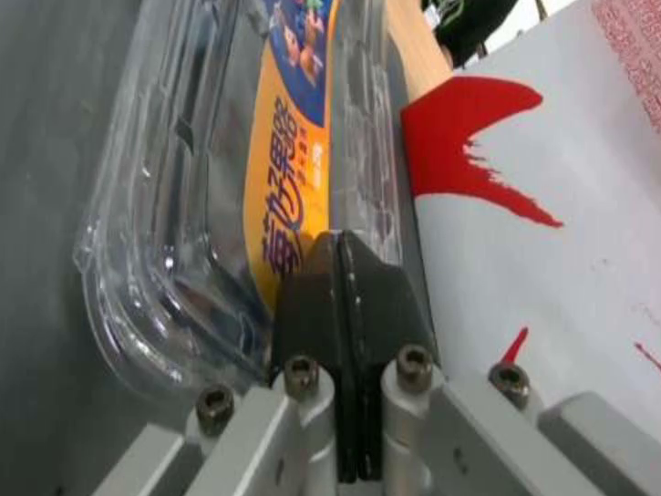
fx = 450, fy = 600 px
Question: camera to the spot at pixel 505,470 distance pls
Answer: 7.3 centimeters

Question: The spot at pixel 61,448 to the spot at pixel 19,434, how far?
Answer: 0.8 centimeters

Question: Estimate the distance from the camera to the spot at pixel 100,440.
Answer: 8.8 centimeters

